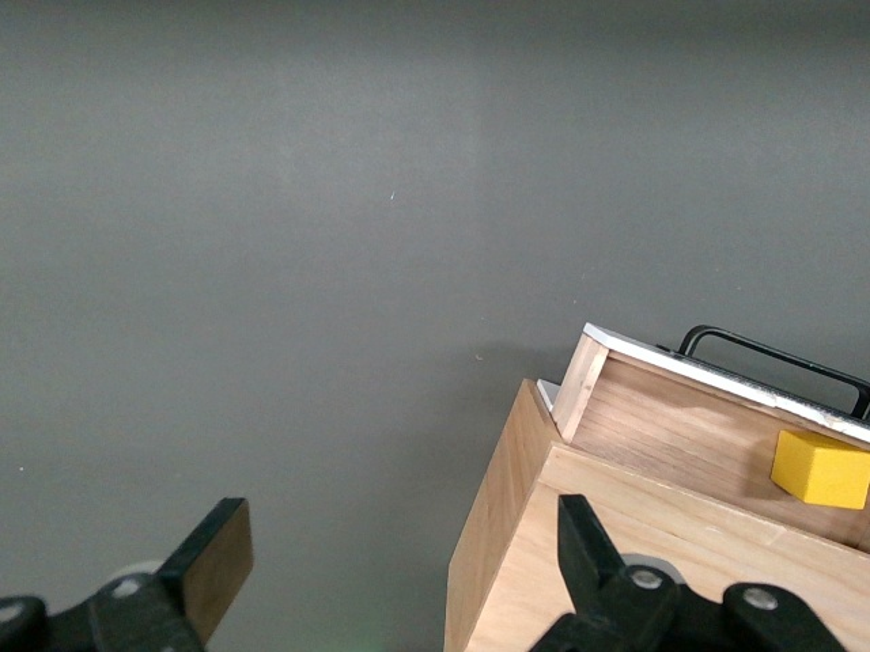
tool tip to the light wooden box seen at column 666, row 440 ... 36 centimetres
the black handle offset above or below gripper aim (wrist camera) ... up 2 centimetres
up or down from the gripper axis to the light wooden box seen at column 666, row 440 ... down
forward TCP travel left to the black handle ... 36 centimetres
